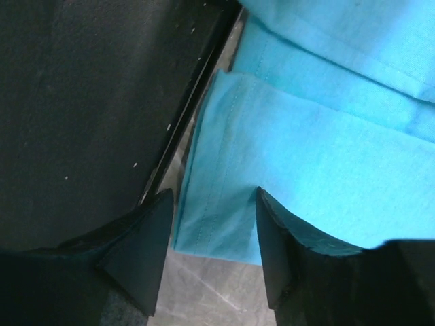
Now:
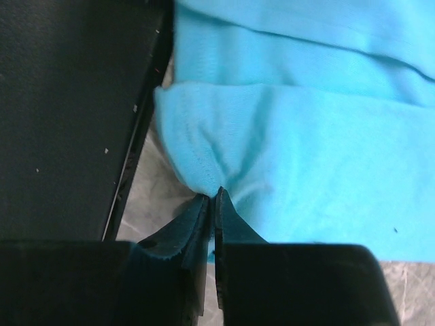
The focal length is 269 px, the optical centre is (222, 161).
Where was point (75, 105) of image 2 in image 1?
[112, 119]
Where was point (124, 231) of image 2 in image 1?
hidden
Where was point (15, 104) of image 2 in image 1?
[56, 113]
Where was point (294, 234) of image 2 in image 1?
hidden
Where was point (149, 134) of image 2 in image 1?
[177, 152]
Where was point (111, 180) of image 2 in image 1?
[135, 192]
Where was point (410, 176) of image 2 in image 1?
[418, 213]
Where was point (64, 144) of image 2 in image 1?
[95, 154]
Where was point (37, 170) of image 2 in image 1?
[66, 177]
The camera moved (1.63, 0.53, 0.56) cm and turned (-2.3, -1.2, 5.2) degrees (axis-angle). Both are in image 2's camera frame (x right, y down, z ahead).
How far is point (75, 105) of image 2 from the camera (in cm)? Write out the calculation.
In image 1: (112, 119)
Lens distortion: small
With the camera's turn undone = (112, 119) rotated by (2.3, 1.2, -5.2) degrees = (114, 118)
Disparity in x = 114 − 75 = 39 px
Pixels from centre = 114 − 222 = -108 px
Depth = (focal length × move right − pixels from centre × move ahead) ÷ disparity = (269 × 1.63 − (-108) × 0.56) ÷ 39 = (438.47 − (-60.48)) ÷ 39 = 498.95 ÷ 39 = 12.8 cm
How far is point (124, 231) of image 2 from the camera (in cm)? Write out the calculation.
In image 1: hidden, so can't triangulate
Depth ≈ 15.7 cm
